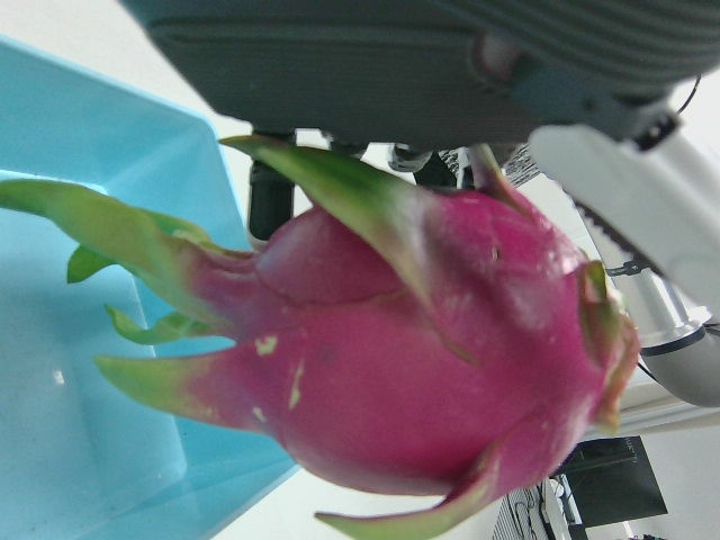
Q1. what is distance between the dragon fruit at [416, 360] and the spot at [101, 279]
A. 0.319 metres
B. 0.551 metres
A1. A. 0.319 metres

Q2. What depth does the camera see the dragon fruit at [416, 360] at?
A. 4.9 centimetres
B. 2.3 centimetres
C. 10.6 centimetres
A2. C. 10.6 centimetres

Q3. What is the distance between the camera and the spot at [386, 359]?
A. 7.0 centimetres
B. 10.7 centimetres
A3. B. 10.7 centimetres

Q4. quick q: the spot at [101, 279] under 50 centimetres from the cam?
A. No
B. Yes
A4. B. Yes

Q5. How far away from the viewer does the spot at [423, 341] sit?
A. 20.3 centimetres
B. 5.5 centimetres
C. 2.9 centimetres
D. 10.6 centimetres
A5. D. 10.6 centimetres

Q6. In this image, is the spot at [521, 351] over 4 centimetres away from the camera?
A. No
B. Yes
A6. B. Yes

